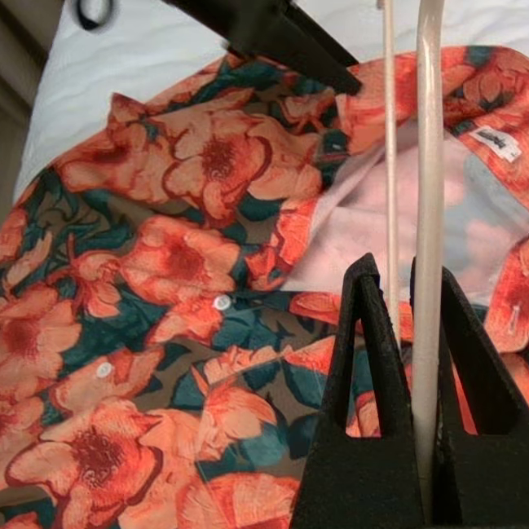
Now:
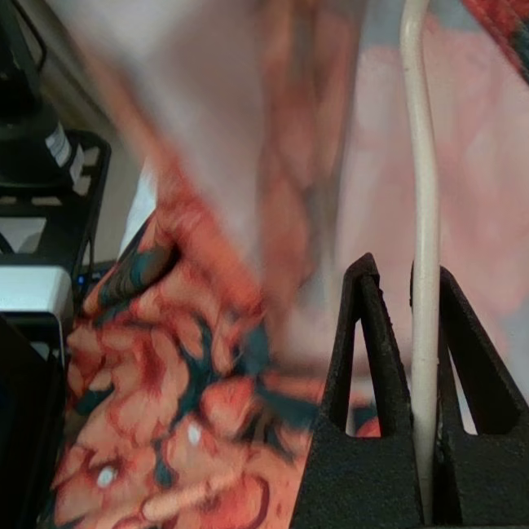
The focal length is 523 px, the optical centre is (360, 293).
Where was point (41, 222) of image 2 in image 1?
out of view
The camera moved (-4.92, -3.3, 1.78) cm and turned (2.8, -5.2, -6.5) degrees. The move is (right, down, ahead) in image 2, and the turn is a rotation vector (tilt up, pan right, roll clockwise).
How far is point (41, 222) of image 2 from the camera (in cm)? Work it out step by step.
Match in image 1: out of view, so can't triangulate
Estimated depth ≈ 55.3 cm
